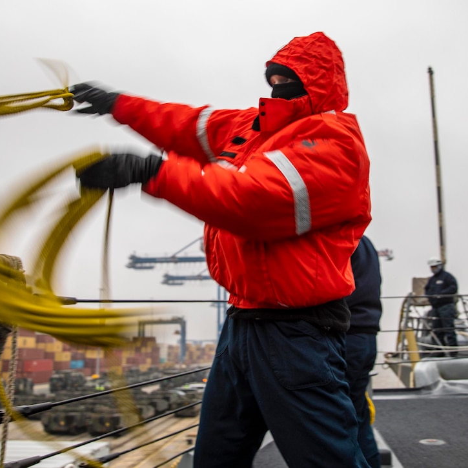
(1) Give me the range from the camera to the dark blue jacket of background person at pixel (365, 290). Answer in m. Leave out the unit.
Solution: 2.77
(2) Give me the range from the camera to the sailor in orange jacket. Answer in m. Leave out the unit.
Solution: 1.69
